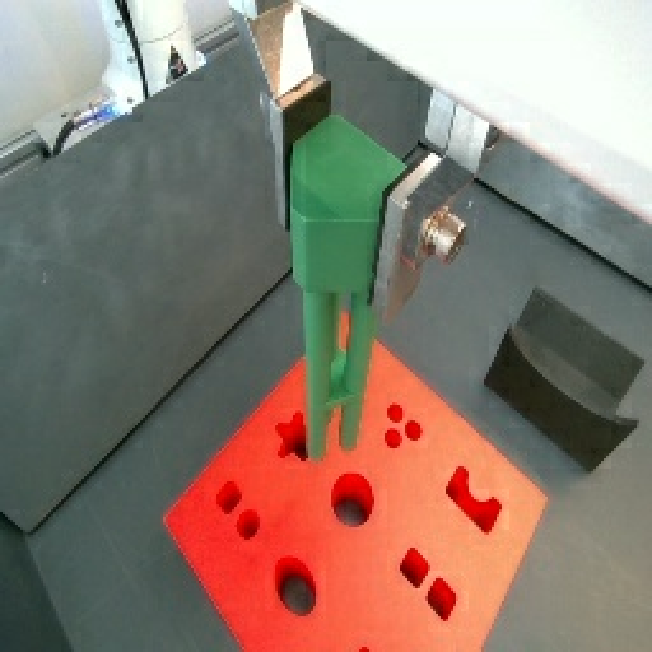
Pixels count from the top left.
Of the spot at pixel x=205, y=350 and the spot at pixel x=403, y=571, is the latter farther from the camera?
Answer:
No.
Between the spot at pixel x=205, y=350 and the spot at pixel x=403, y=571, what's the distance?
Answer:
27.0 centimetres.
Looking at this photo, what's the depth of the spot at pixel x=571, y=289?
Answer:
50.1 centimetres.
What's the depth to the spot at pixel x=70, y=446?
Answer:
37.1 centimetres.
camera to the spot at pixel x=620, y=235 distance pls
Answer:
49.3 centimetres.
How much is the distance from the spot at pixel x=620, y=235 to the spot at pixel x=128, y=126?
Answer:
57.6 centimetres.
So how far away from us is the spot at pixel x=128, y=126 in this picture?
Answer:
38.7 centimetres.
